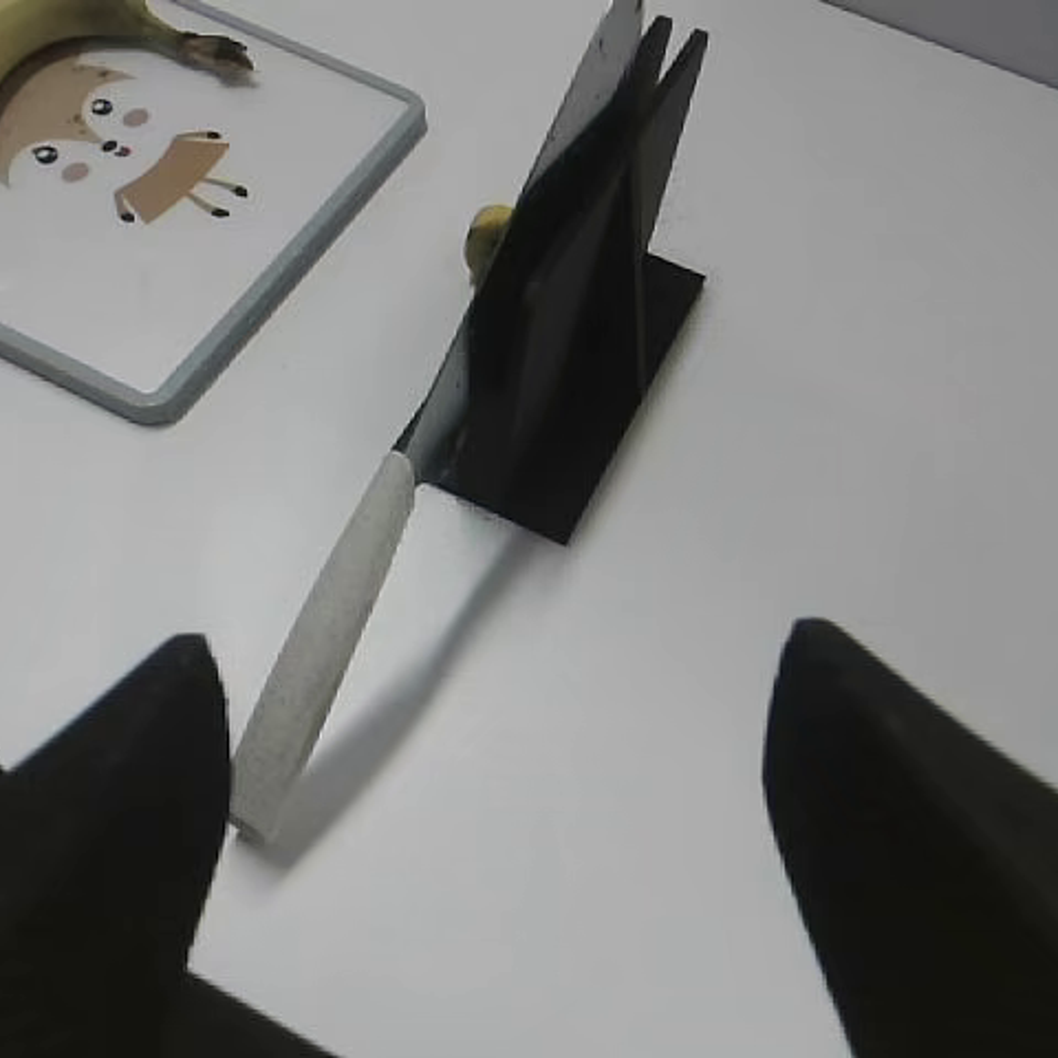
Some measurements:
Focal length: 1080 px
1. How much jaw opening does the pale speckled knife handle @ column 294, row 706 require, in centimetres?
1.9 cm
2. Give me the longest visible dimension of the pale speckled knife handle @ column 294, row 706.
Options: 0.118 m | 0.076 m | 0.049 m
0.118 m
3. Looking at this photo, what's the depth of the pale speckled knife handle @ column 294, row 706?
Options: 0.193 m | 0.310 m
0.310 m
